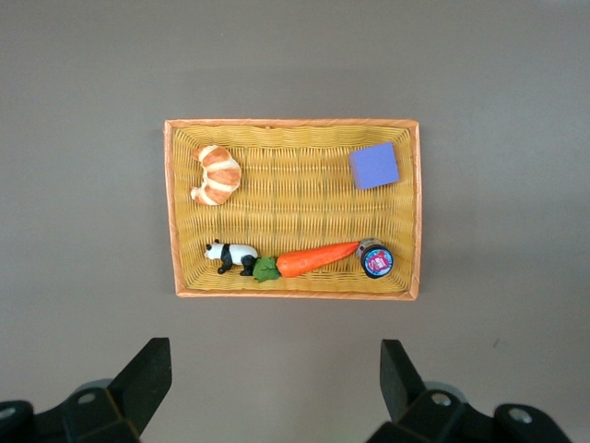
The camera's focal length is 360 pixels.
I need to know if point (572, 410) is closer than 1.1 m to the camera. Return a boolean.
True

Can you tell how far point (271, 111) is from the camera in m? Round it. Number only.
0.61

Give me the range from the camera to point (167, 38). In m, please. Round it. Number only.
0.60

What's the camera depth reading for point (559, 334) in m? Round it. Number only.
0.64

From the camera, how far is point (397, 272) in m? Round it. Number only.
0.59

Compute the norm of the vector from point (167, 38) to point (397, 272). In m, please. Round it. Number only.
0.55

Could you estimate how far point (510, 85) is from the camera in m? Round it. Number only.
0.59

